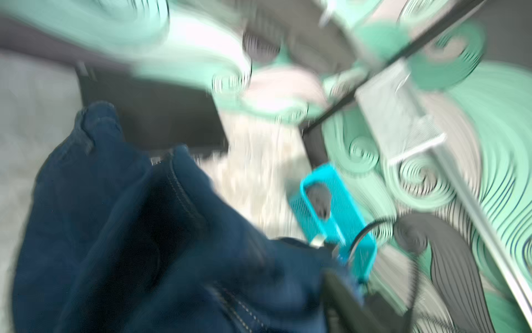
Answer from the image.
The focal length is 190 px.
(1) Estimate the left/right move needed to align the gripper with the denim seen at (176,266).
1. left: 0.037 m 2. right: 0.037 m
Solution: 1.
